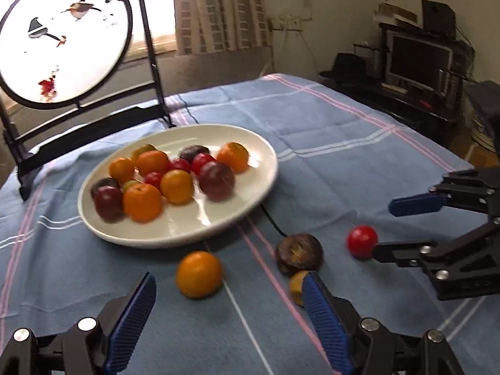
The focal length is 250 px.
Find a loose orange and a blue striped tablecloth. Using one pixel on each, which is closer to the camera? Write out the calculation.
Loose orange: at (199, 274), depth ≈ 18.2 cm
Blue striped tablecloth: at (332, 138), depth ≈ 38.0 cm
Depths: 18.2 < 38.0
Closer: loose orange
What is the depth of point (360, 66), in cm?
98.2
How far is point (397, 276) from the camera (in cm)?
17.7
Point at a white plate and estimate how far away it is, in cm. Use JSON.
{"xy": [264, 186], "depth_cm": 25.0}
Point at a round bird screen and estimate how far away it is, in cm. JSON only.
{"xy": [62, 42], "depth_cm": 29.7}
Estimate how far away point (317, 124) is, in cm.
42.8
